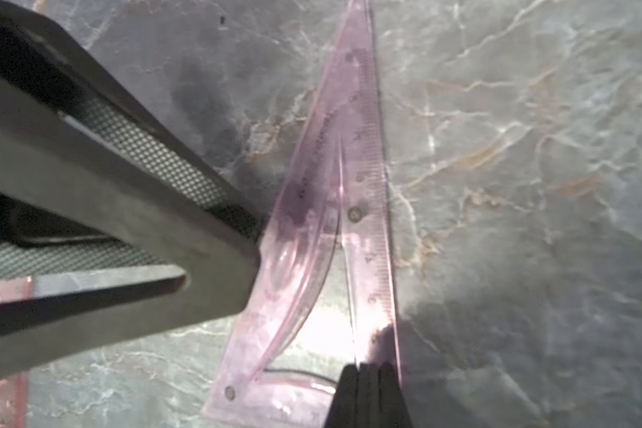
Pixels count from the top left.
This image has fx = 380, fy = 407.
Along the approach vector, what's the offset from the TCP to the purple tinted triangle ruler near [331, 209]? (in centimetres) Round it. 3 centimetres forward.
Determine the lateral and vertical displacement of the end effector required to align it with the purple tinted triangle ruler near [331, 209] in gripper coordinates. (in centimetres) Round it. 1 centimetre left and 3 centimetres up.
